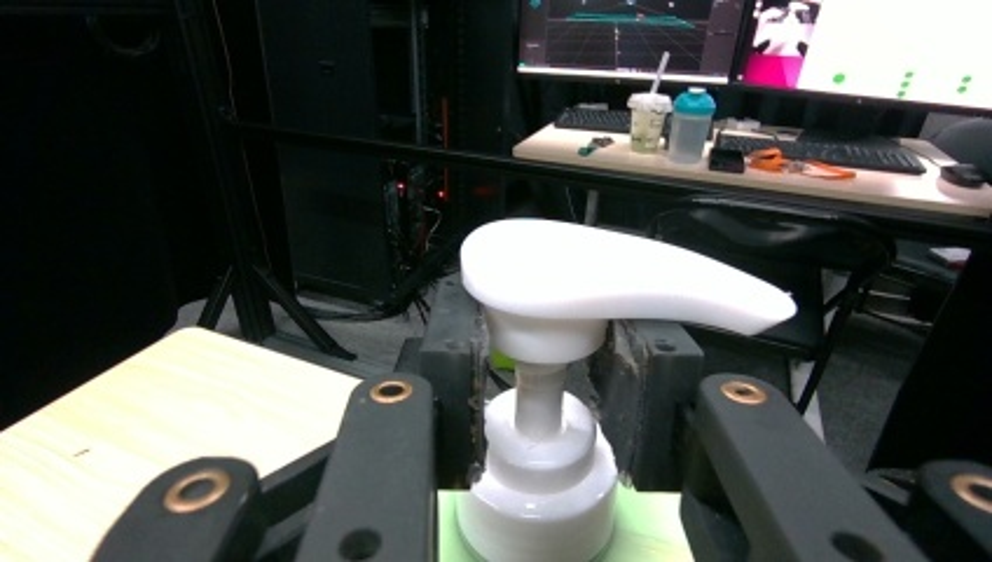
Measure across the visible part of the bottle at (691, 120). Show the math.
Actual size ≈ 15.8 cm
Edge pixels: (683, 161), (698, 88)
Size in the image = √((698 - 683)² + (161 - 88)²) = 75 px
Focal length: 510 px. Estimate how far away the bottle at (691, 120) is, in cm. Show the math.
Depth = focal length × actual size / size in the image = 510 × 15.8 / 75 = 107.4 cm
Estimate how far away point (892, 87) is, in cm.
119.6
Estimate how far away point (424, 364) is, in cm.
7.7
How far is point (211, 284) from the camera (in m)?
1.735
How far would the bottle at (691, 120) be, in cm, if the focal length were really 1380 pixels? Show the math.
Depth = focal length × actual size / size in the image = 1380 × 15.8 / 75 = 290.7 cm
